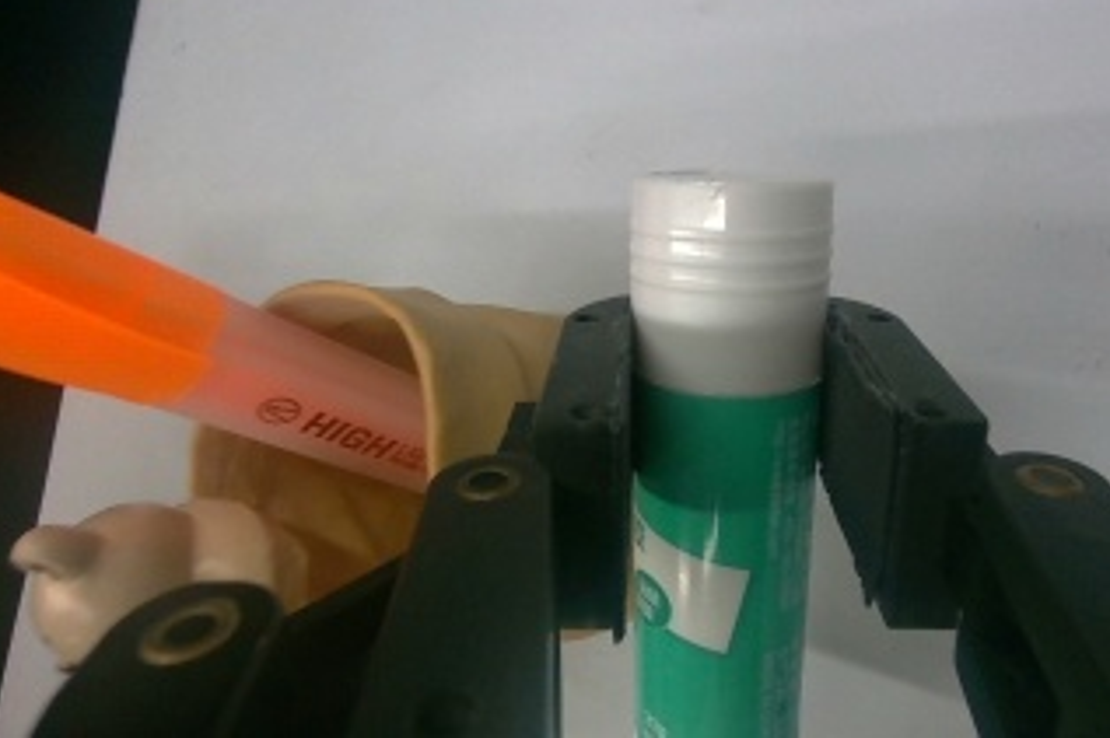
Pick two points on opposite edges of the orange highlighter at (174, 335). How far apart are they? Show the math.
Actual span ≈ 2.2 cm
Opposite edges: (145, 403), (198, 282)
Span in the image = √((198 - 145)² + (403 - 282)²) = 132 px
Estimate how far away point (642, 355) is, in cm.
8.9
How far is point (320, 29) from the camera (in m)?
0.298
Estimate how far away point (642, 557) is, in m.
0.092
